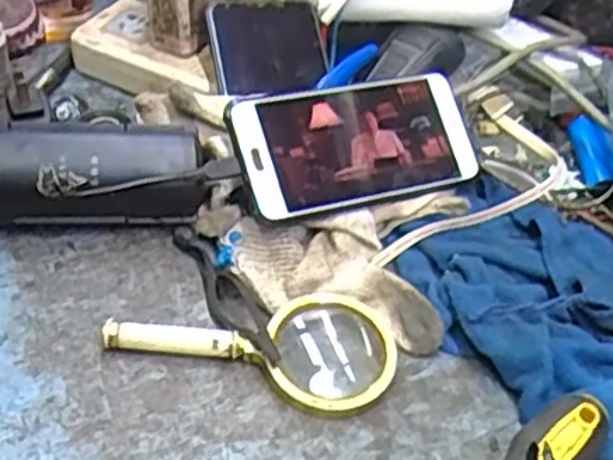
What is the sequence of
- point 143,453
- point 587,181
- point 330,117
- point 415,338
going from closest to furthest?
point 143,453, point 415,338, point 330,117, point 587,181

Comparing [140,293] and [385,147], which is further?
[385,147]

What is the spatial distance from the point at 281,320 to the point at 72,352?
0.363 ft

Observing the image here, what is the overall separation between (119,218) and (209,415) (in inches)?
5.41

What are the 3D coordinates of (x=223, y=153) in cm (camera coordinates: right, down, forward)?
(-4.8, -4.4, 48.7)

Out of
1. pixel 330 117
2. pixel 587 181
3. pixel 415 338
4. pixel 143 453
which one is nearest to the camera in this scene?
pixel 143 453

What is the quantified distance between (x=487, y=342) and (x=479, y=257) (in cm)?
6.5

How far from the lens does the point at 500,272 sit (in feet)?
1.595

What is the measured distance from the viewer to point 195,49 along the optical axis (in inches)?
22.44

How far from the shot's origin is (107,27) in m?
0.583

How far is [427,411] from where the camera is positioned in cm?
43.4

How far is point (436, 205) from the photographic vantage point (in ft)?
1.675

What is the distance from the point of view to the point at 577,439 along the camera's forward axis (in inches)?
15.52

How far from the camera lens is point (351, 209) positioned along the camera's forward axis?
498 millimetres

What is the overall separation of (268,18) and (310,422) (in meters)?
0.279

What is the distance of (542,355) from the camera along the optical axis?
436 millimetres

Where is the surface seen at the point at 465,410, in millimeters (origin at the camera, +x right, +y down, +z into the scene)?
(82, 94, 439)

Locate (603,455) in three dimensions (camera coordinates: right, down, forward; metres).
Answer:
(0.147, 0.112, 0.421)

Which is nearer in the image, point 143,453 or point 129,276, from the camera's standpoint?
point 143,453

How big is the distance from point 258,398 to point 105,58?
0.281 m

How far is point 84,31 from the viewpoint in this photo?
58.2cm

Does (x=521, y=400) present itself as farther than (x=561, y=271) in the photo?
No

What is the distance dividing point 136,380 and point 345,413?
108mm
